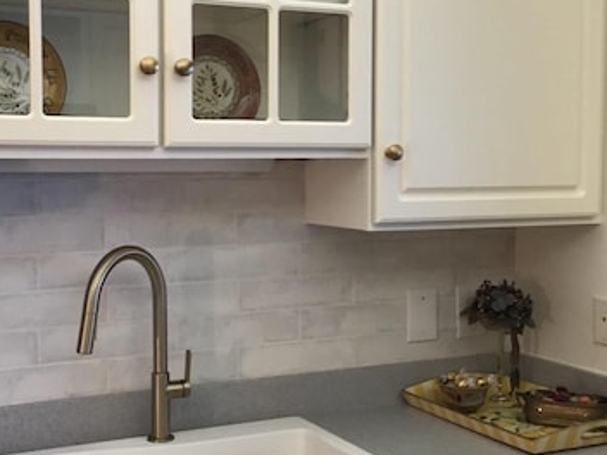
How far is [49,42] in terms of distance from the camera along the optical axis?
1.58 meters

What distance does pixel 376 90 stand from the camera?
6.02ft

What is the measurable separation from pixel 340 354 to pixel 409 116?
611 mm

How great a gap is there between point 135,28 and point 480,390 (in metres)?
1.08

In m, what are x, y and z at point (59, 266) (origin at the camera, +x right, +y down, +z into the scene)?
(-0.49, 0.08, 1.87)

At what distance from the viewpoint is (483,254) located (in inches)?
91.7

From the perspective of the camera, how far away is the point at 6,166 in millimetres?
1742

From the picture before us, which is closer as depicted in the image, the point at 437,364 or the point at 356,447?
the point at 356,447

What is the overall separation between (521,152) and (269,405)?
77 cm

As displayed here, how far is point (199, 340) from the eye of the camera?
2012mm

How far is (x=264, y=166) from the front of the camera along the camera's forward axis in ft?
6.65

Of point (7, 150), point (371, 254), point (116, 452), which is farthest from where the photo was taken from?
point (371, 254)

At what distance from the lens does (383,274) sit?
2216mm

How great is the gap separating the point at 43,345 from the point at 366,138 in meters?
0.76

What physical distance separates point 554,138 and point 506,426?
62 centimetres

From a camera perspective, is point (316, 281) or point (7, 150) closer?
point (7, 150)

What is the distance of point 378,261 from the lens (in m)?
2.21

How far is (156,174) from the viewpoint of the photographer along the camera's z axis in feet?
6.39

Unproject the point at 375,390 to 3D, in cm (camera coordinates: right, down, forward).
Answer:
(17, 38, 220)

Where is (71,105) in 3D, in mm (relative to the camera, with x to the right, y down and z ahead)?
(-398, -209, 1599)

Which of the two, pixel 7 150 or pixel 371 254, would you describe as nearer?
pixel 7 150

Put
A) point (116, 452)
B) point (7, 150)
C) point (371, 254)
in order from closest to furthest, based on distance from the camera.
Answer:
point (7, 150) → point (116, 452) → point (371, 254)

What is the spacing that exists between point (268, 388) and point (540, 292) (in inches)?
28.3
